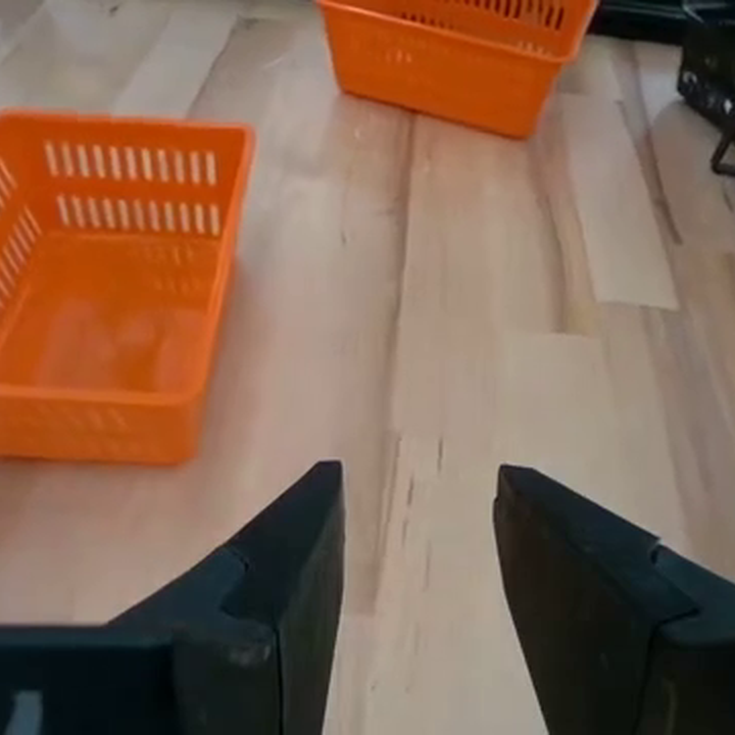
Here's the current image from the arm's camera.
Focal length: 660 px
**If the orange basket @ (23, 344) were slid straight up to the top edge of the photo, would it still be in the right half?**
No.

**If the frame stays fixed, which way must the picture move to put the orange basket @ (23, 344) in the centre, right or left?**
Right.

